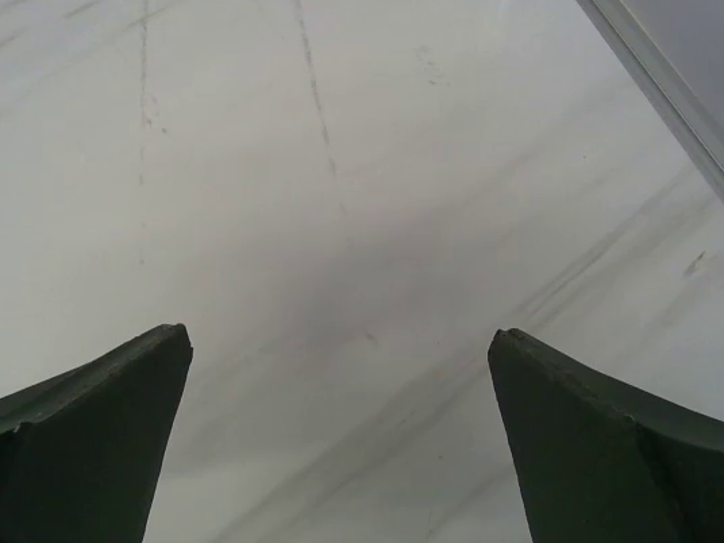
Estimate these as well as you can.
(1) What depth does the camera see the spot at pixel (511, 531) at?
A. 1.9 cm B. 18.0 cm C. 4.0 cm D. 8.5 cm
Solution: B.
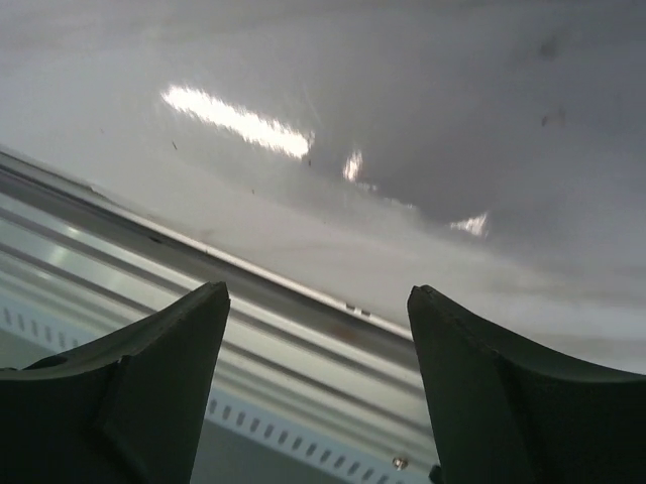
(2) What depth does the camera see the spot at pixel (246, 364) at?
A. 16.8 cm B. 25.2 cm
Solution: B.
